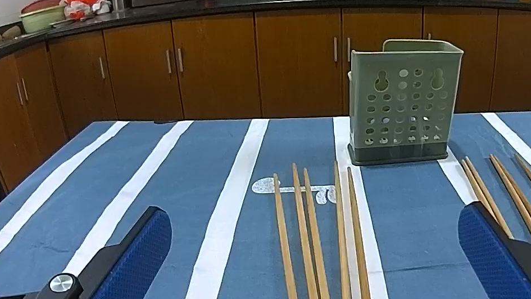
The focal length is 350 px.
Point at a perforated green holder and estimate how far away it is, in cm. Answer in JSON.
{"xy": [399, 103], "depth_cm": 40.1}
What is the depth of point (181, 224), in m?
0.321
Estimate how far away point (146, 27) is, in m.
1.429
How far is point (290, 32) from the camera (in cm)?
149.4
